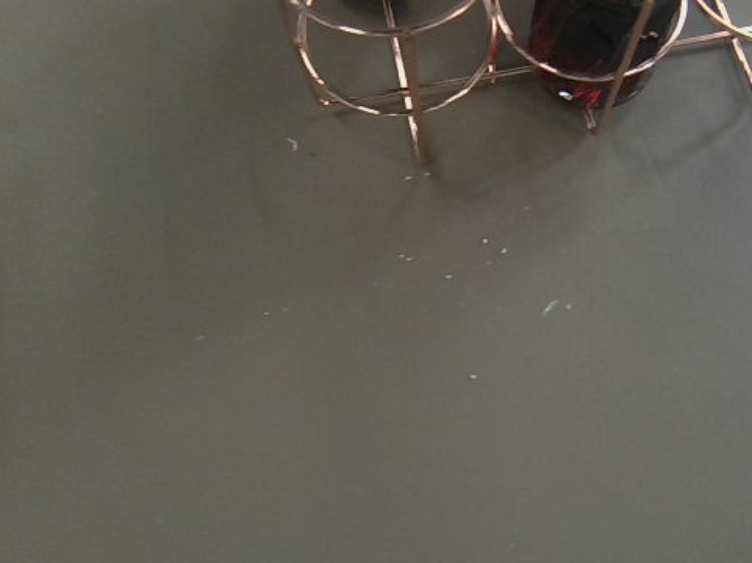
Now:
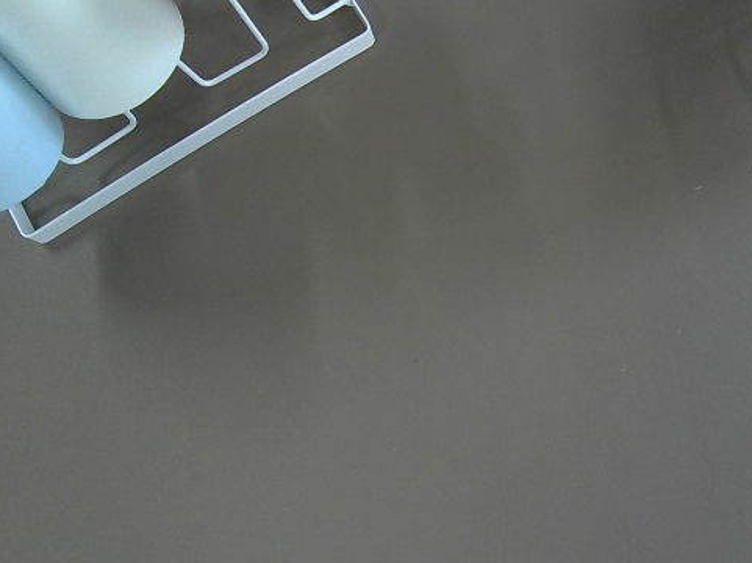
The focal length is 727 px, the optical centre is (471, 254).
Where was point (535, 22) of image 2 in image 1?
[30, 148]
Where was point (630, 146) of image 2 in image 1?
[125, 292]
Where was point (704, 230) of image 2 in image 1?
[201, 391]
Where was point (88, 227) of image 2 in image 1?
out of view
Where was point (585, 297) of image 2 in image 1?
[50, 485]
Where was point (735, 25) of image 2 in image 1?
[259, 144]
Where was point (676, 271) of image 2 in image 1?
[163, 444]
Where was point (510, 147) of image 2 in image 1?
out of view
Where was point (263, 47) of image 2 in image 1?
out of view
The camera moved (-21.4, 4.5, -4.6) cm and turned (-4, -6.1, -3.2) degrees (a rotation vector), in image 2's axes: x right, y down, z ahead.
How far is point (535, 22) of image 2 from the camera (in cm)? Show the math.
Match in image 1: (30, 148)
Lens distortion: small
Corrected for the turn = (30, 148) rotated by (4, 6.1, 3.2) degrees = (132, 81)
Disparity in x = 132 - 535 = -403 px
Pixels from centre = 132 - 471 = -339 px
Depth = (focal length * move right - pixels from centre * move ahead) / disparity = (727 * (-21.4) - (-339) * (-4.6)) / (-403) = (-15557.8 - 1559.4) / (-403) = -17117.2 / (-403) = 42.5 cm
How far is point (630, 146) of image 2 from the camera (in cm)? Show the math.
Match in image 1: (125, 292)
Lens distortion: small
Corrected for the turn = (125, 292) rotated by (4, 6.1, 3.2) degrees = (216, 224)
Disparity in x = 216 - 630 = -414 px
Pixels from centre = 216 - 471 = -255 px
Depth = (focal length * move right - pixels from centre * move ahead) / disparity = (727 * (-21.4) - (-255) * (-4.6)) / (-414) = (-15557.8 - 1173) / (-414) = -16730.8 / (-414) = 40.4 cm
